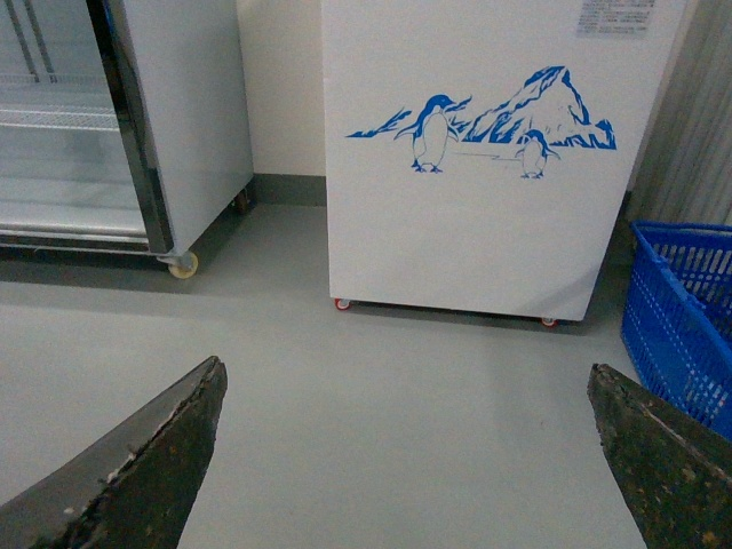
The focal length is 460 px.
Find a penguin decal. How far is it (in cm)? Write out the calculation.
Pixel: (534, 151)
Endpoints: (520, 139), (543, 169)
Span in the image = √((543 − 520)² + (169 − 139)²) = 38 px
Physical span ≈ 6.3 cm
Distance from the camera = focal length × physical span / span in the image = 460 × 6.3 / 38 = 76.3 cm
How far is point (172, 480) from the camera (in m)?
0.078
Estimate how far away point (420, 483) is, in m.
0.671
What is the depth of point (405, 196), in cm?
80.4
